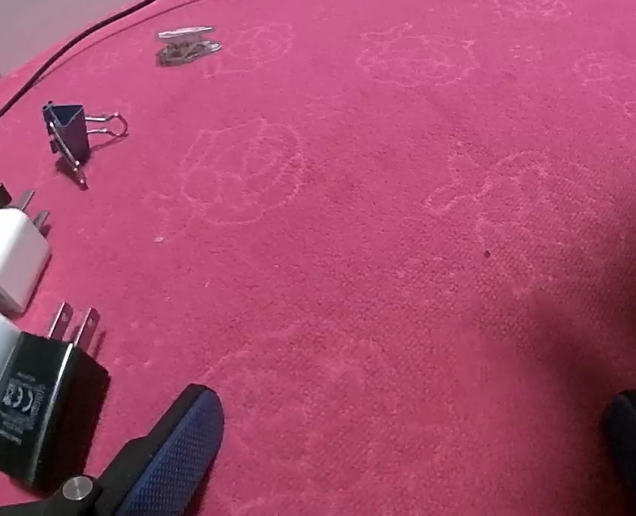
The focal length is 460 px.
Prompt: Tell me the distance from the viewpoint to the pink floral-embossed cloth near column 496, row 198. In millimeters, please.
Response: Looking through the camera, the pink floral-embossed cloth near column 496, row 198 is about 147 millimeters away.

Prompt: Tell me the distance from the viewpoint to point column 292, row 478. In millimeters, please.
Response: Looking through the camera, point column 292, row 478 is about 103 millimeters away.

Prompt: Tell me the distance from the viewpoint to point column 68, row 90. In millimeters, please.
Response: Looking through the camera, point column 68, row 90 is about 254 millimeters away.

